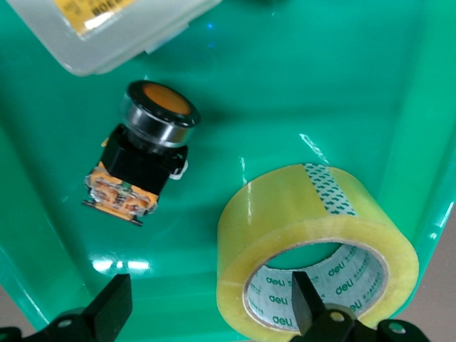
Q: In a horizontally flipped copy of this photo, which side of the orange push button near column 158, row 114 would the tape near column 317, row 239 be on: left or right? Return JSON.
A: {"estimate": "left"}
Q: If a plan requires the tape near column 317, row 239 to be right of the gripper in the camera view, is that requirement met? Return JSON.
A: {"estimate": "yes"}
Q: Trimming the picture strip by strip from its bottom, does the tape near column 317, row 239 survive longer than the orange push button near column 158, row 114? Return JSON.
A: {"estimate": "no"}
